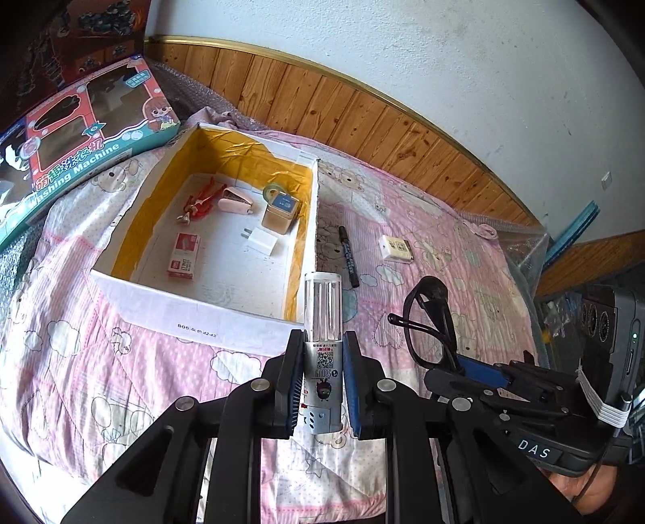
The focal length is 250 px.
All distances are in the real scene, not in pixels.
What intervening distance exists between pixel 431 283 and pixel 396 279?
33.2cm

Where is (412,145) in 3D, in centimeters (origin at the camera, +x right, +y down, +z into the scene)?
(26.5, -37.6, 62.9)

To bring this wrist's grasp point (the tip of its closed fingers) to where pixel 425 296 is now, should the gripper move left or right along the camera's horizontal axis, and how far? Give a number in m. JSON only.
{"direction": "right", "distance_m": 0.079}

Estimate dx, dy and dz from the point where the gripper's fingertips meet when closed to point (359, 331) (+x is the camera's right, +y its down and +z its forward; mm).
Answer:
(61, 60, 263)

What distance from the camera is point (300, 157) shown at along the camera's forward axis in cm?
39.6

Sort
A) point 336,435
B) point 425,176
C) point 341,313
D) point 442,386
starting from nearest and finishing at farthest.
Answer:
point 341,313 → point 442,386 → point 336,435 → point 425,176

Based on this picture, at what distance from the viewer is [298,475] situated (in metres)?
0.234

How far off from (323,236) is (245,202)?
0.526 feet

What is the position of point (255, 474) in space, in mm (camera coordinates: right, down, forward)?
(-17, 52, 46)

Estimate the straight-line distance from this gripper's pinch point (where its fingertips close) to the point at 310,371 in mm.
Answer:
24

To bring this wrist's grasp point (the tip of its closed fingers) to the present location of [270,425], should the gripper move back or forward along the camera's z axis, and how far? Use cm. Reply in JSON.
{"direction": "back", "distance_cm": 6.5}

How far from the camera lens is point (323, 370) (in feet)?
0.360

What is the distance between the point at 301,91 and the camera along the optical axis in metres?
0.510

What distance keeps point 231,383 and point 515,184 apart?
3.443 ft

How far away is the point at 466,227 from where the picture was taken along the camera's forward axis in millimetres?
827

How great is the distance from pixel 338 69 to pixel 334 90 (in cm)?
6.0

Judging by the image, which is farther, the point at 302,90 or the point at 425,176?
the point at 425,176

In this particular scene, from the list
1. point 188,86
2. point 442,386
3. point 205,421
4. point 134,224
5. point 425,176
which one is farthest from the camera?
point 425,176

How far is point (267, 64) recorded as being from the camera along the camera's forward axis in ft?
1.438

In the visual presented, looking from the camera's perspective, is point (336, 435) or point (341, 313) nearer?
point (341, 313)

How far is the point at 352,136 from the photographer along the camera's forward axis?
0.622 m

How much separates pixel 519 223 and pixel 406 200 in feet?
2.063

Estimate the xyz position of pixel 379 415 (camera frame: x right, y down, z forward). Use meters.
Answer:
(0.018, 0.046, 0.069)

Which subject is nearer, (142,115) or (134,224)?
(134,224)

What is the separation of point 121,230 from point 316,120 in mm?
567

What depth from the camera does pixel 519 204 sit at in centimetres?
74.6

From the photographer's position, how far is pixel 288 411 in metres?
0.069
